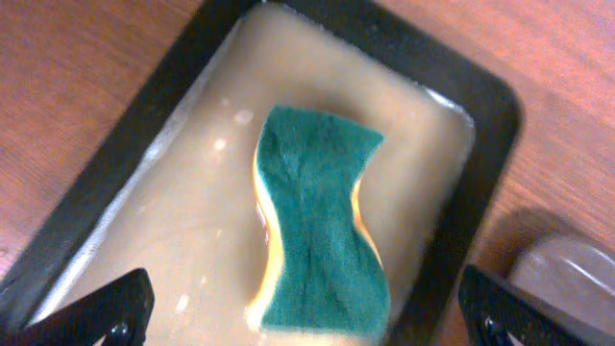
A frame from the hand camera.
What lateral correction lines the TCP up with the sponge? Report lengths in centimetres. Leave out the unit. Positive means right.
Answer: 0.9
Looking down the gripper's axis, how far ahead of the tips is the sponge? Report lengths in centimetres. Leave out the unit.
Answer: 4.5
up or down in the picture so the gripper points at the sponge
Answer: down
